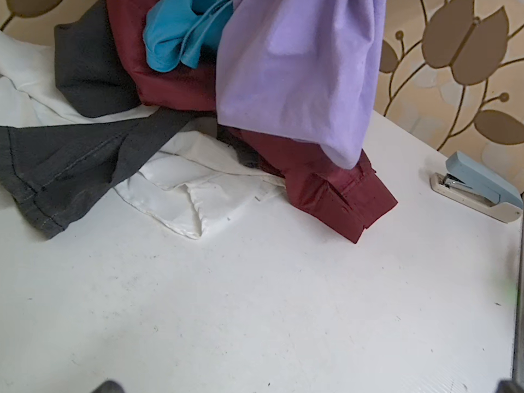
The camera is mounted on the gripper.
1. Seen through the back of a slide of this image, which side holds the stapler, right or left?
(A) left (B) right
(A) left
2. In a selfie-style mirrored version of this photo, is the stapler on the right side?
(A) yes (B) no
(B) no
